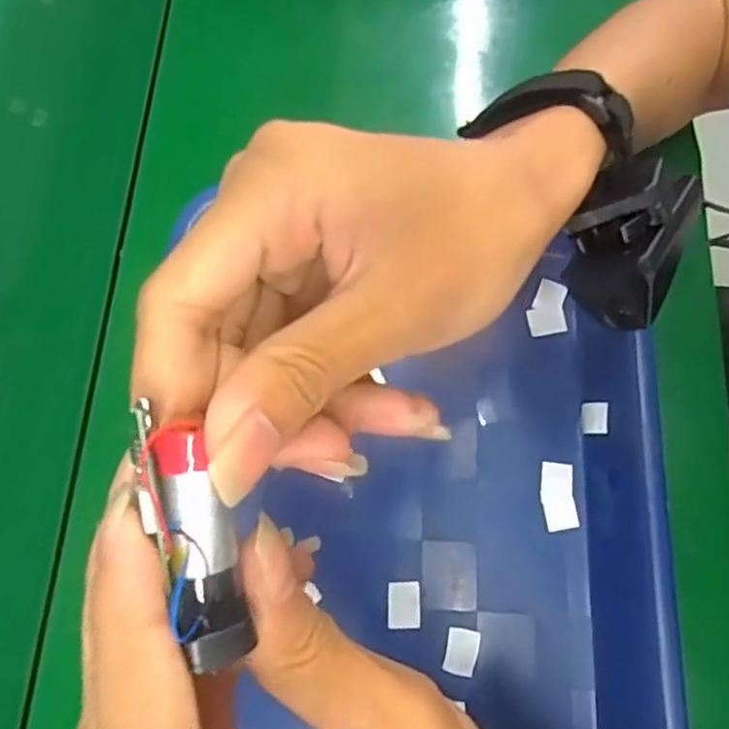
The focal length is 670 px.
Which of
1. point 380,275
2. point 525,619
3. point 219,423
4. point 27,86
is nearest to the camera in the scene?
point 219,423

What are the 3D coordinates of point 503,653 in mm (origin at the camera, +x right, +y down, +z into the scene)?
(67, 134, 337)

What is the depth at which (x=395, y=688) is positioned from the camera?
0.164 meters

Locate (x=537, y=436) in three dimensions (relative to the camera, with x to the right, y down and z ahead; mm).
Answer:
(91, 36, 355)

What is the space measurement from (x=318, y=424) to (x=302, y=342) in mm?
20

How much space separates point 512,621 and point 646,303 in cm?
18.6

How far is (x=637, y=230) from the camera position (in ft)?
0.718

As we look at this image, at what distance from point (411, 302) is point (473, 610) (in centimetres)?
23.0

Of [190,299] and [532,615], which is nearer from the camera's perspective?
[190,299]

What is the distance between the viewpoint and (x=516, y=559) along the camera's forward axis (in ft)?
1.135

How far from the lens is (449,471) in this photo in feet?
1.168

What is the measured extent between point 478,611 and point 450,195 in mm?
243

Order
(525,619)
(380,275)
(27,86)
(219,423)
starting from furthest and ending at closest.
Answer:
(27,86) → (525,619) → (380,275) → (219,423)

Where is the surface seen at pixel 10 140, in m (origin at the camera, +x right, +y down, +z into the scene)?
(-0.224, -0.144, 0.426)

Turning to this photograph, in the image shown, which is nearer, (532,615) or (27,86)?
(532,615)

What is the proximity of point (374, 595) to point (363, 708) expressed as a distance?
0.616 ft

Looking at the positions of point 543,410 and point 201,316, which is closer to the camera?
point 201,316

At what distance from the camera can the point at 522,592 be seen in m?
0.344

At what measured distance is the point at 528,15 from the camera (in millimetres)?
421

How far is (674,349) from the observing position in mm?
360

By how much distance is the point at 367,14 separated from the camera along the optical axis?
0.419m

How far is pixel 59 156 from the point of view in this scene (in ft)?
1.386

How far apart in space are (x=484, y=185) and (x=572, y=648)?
25.7 cm
